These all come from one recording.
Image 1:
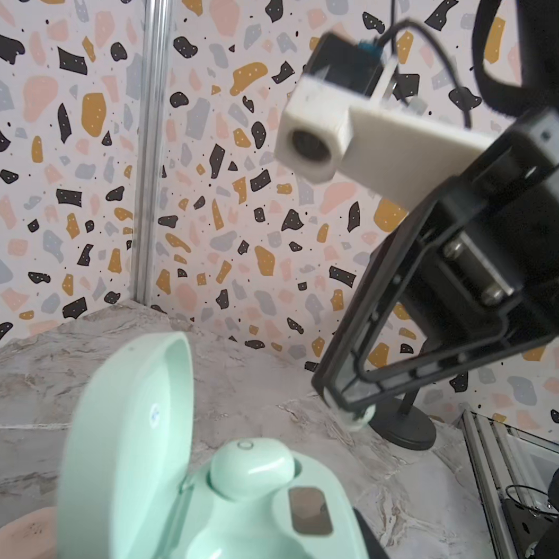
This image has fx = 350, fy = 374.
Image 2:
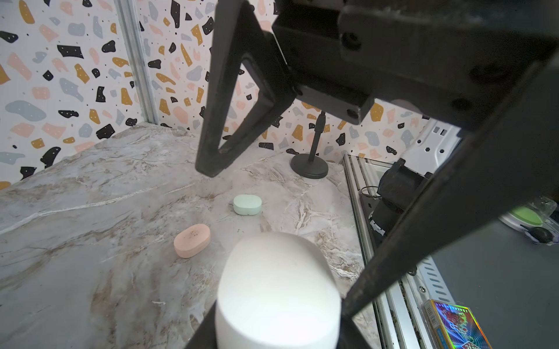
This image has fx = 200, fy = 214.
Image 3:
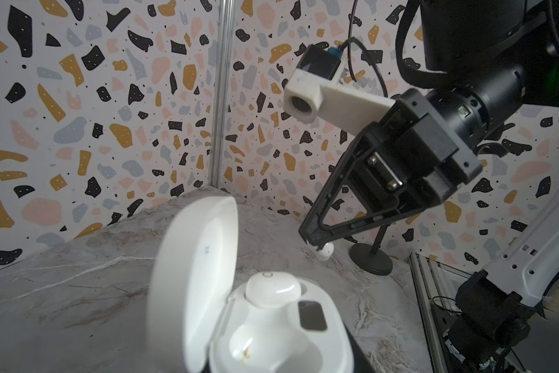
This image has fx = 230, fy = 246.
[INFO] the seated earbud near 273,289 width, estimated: 2.2 cm
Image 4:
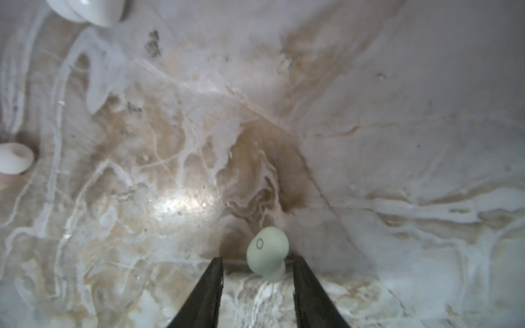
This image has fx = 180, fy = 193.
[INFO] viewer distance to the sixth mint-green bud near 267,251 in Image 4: 8.8 cm
